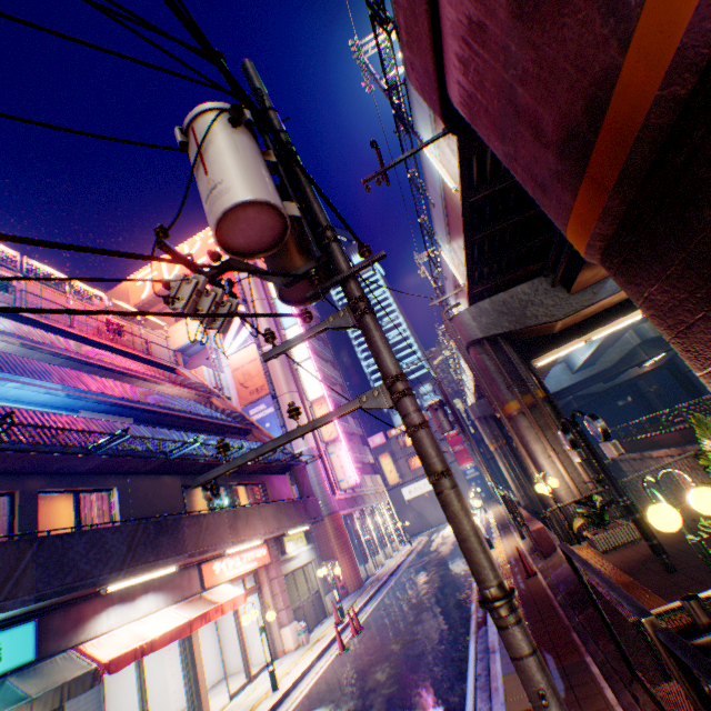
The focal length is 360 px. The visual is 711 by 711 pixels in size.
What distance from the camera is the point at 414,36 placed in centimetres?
490

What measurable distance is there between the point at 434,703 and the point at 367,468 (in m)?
31.9

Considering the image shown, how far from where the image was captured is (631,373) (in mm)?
53906

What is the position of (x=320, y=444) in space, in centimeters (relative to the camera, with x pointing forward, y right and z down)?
(2556, -252, 643)

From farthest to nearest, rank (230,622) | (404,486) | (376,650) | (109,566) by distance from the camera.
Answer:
(404,486)
(230,622)
(376,650)
(109,566)

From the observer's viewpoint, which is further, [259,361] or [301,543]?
[259,361]

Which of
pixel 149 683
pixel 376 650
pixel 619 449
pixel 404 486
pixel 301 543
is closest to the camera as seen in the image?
pixel 619 449

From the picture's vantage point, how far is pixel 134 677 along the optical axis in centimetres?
1292

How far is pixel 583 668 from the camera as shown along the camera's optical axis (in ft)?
18.4

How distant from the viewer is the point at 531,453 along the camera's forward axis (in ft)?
44.7

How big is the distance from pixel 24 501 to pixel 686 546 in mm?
15258

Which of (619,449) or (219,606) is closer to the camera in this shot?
(619,449)

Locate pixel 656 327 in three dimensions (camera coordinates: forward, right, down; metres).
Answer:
(3.42, 2.89, -0.27)

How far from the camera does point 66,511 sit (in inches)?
380

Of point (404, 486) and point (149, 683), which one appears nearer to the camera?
point (149, 683)

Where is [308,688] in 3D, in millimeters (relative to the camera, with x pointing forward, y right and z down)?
(10227, -1358, 9571)

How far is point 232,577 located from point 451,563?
36.8 feet

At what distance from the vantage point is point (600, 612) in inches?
137

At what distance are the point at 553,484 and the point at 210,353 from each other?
24.1 metres

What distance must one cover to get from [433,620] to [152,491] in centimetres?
1006

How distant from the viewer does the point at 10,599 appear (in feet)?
21.2

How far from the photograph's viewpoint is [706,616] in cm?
166

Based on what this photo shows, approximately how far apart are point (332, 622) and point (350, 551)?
6.84m
